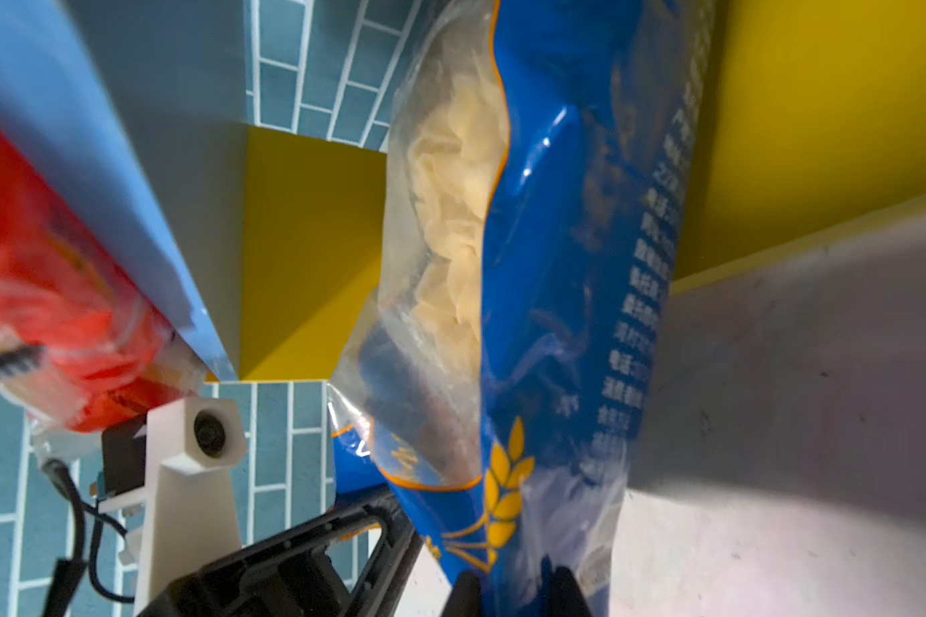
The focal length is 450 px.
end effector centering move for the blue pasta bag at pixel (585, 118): 1.6 centimetres to the right, 8.2 centimetres up
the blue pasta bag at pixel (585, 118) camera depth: 8.8 centimetres
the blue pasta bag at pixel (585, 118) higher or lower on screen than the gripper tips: higher
